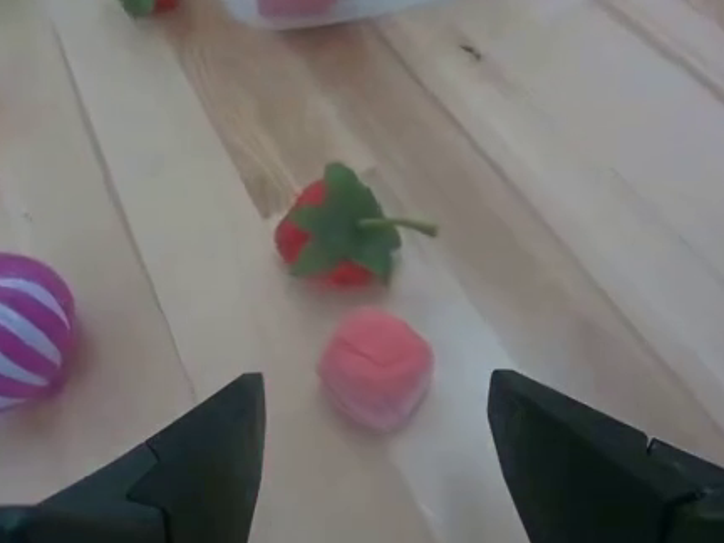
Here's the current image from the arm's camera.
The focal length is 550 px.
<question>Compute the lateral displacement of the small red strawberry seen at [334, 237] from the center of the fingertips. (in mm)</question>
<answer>left: 9</answer>
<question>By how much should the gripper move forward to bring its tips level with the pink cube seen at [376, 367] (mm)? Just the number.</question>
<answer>26</answer>
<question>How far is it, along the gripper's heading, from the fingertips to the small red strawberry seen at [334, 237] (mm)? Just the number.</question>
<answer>52</answer>
